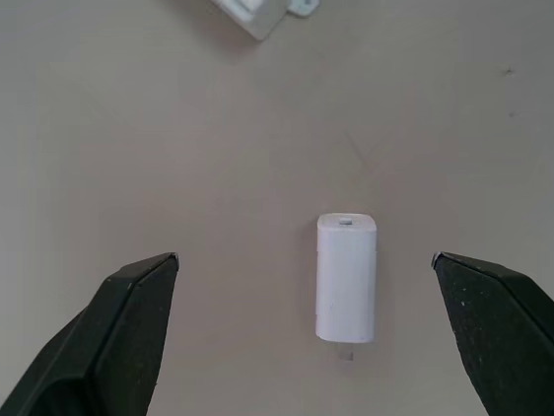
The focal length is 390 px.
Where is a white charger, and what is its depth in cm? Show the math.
Pixel: (347, 278)
Opposite edges: (317, 277), (375, 279)
Size in the image = sqrt((375 - 317)^2 + (279 - 277)^2) = 58 px
Actual size ≈ 2.2 cm
Distance from the camera = focal length * actual size / size in the image = 390 * 2.2 / 58 = 14.8 cm
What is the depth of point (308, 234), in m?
0.171
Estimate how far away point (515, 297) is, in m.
0.072
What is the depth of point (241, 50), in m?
0.157
